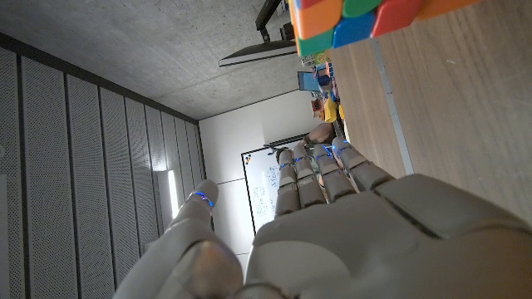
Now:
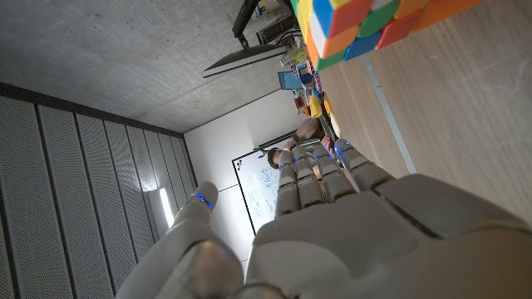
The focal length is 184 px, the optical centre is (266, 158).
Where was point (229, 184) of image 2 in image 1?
[236, 177]
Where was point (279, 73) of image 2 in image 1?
[299, 72]
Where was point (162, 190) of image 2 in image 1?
[171, 172]
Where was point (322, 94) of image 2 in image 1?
[338, 98]
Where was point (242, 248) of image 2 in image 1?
[243, 244]
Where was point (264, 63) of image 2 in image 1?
[285, 60]
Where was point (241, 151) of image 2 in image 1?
[252, 146]
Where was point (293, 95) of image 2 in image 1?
[310, 97]
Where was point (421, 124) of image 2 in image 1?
[429, 139]
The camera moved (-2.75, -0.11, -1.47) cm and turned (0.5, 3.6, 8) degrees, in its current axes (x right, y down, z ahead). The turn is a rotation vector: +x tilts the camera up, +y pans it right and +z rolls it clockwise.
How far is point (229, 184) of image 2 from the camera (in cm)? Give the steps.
In image 1: (236, 177)
Lens distortion: small
With the camera's turn undone = (236, 177) rotated by (-0.5, -3.6, -8) degrees = (227, 184)
Shift in x = 227 - 229 = -2 px, too small to triangulate
Depth ~ 252.5 cm
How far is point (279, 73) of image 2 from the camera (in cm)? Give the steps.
In image 1: (299, 72)
Lens distortion: small, but non-square pixels can throw off triangulation
Depth ~ 158.9 cm
